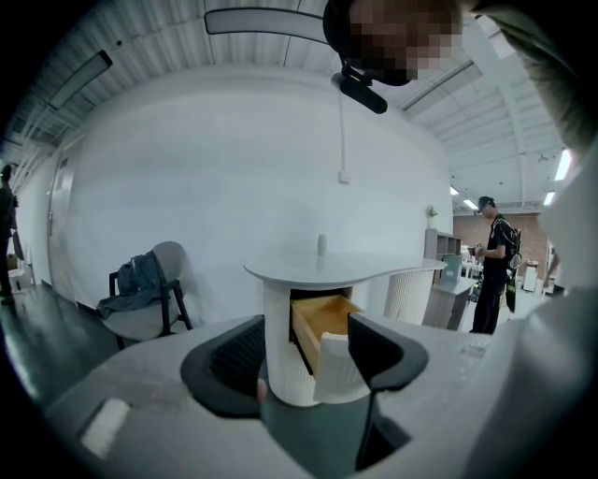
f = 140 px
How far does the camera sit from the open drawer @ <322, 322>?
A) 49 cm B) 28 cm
A)
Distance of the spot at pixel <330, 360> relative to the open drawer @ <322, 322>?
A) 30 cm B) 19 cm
A)
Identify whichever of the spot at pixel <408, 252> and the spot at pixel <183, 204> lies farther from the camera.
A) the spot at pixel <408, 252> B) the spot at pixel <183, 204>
A)
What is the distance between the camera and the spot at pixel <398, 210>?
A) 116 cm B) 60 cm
A)
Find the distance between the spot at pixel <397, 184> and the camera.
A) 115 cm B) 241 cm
A)
